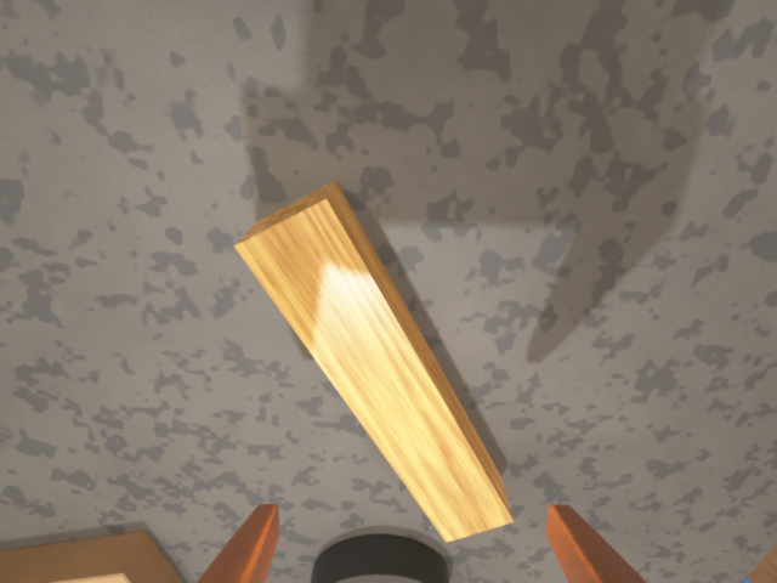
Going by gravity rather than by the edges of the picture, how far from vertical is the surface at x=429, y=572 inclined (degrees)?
0
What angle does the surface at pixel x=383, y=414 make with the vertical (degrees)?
90
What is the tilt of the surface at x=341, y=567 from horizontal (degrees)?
90
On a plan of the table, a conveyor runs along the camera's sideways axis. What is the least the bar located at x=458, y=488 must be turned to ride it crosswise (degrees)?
27
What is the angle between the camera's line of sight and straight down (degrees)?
27
